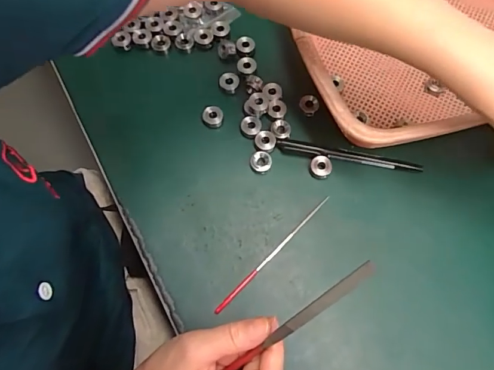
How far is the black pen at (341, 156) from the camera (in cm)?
37.4
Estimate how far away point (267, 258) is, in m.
0.337
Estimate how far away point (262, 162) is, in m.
0.363
